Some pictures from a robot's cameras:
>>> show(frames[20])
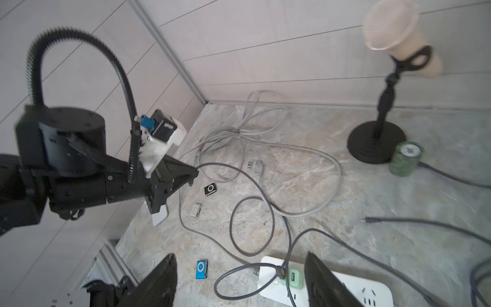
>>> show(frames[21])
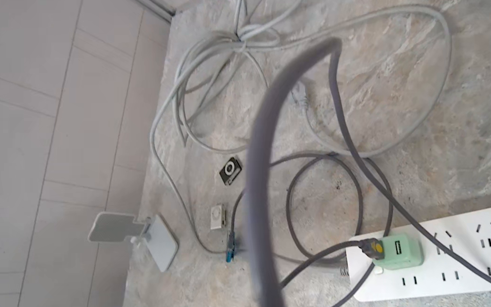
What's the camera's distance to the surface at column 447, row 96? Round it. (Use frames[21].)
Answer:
roughly 35 cm
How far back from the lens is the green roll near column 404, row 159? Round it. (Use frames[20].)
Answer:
roughly 33 cm
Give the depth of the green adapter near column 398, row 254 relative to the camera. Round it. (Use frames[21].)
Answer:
roughly 28 cm
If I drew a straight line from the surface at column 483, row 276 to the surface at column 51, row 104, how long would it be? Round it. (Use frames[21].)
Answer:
roughly 80 cm
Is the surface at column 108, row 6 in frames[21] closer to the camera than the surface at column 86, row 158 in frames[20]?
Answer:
nope
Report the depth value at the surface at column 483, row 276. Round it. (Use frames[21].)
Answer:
roughly 25 cm
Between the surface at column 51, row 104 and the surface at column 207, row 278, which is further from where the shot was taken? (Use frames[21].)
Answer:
the surface at column 51, row 104
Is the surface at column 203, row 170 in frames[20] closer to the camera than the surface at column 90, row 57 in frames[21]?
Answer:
yep
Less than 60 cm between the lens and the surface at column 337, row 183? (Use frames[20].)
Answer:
yep
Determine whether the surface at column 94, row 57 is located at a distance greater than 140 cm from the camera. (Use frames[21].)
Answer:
nope
